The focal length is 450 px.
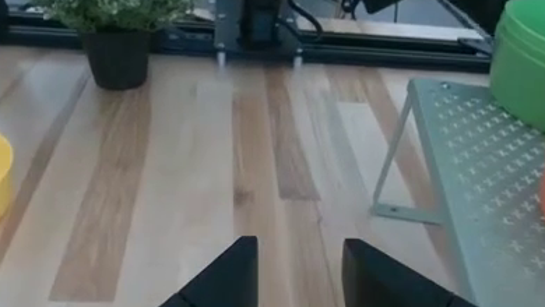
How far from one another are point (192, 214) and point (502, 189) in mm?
247

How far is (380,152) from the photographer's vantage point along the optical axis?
0.506 m

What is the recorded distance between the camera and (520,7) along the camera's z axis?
349 mm

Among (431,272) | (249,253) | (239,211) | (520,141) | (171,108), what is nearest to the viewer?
(249,253)

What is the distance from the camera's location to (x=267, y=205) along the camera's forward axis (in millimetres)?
418

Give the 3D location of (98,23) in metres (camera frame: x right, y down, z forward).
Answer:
(-0.181, -0.135, 0.473)

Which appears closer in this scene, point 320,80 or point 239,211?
point 239,211

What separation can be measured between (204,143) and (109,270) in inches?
7.24

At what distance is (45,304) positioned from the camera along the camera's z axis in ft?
1.010

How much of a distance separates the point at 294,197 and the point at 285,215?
1.05 inches

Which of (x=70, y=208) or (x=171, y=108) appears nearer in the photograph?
(x=70, y=208)

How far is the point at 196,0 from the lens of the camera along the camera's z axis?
49.3 cm

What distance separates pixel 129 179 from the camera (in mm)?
425

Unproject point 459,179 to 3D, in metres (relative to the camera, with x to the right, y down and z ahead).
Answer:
(0.103, 0.015, 0.254)

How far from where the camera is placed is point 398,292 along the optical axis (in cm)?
7.6

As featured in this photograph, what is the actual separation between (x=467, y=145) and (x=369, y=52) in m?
0.429

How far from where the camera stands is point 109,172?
42.9cm

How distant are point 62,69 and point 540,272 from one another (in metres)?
0.566

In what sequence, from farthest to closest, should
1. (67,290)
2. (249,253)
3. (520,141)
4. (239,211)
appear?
1. (239,211)
2. (67,290)
3. (520,141)
4. (249,253)

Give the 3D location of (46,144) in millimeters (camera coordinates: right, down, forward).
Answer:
(-229, -9, 453)

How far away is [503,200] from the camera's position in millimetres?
243

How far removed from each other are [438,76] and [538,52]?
41.4 centimetres

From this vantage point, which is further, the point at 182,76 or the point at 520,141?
the point at 182,76
